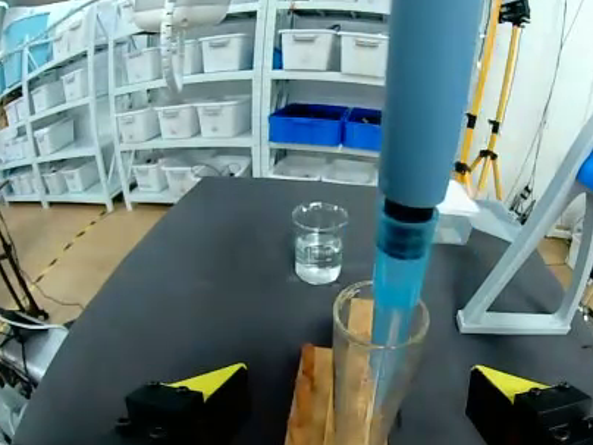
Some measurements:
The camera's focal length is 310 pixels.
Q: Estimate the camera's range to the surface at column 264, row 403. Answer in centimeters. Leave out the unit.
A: 23.9
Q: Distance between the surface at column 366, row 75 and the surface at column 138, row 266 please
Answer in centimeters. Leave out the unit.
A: 146.6
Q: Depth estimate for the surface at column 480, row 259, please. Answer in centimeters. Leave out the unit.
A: 41.6
